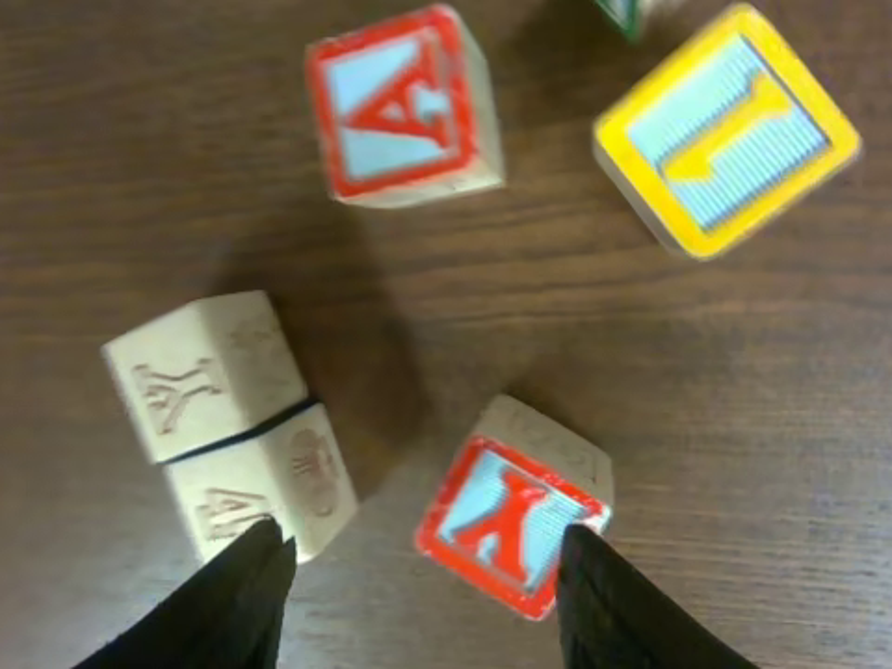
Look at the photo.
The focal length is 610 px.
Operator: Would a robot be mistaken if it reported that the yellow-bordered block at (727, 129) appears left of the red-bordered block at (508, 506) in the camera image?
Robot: yes
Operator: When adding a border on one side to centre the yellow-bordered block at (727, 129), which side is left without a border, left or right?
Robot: left
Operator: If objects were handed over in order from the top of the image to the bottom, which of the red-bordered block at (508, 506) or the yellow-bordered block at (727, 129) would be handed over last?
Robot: the red-bordered block
